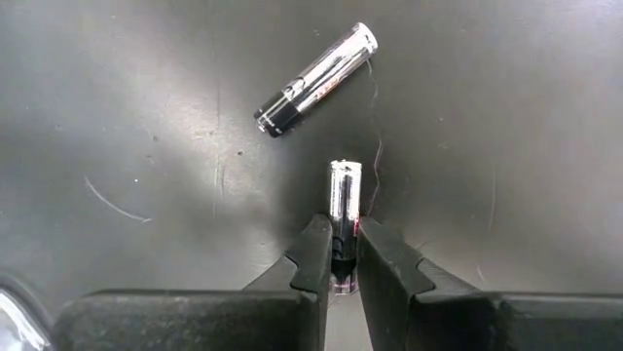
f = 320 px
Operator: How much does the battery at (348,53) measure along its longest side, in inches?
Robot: 1.8 inches.
